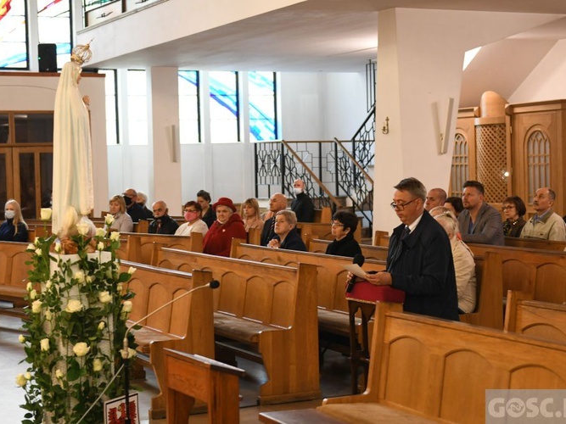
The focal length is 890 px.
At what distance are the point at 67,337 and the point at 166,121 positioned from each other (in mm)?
12120

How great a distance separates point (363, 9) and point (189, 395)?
24.1 feet

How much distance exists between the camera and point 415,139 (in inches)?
424

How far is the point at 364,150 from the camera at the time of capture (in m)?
18.7

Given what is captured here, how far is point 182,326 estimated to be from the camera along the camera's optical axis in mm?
6345

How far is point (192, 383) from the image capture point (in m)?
4.34

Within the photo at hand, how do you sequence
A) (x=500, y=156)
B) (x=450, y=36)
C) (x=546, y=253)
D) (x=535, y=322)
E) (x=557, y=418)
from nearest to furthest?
(x=557, y=418), (x=535, y=322), (x=546, y=253), (x=450, y=36), (x=500, y=156)

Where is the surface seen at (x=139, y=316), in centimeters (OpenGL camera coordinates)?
(-116, -85, -716)

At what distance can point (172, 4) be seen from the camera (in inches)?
525

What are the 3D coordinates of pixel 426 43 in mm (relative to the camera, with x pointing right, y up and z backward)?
(1744, 2049, -10792)

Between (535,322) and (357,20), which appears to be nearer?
(535,322)

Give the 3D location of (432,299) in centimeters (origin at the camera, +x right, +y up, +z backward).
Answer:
(86, -51, -514)

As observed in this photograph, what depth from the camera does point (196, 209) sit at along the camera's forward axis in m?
10.8

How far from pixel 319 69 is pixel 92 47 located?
177 inches

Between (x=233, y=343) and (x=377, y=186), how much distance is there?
12.1 ft

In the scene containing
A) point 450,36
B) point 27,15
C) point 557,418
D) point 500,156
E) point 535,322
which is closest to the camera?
point 557,418

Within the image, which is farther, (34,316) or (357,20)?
(357,20)

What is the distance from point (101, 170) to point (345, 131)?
21.5 ft

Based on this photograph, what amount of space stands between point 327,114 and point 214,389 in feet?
60.9

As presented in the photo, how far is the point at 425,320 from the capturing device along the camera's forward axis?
4296mm

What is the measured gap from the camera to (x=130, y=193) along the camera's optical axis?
48.8 feet

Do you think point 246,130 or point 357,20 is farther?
point 246,130

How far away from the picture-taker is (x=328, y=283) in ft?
23.9
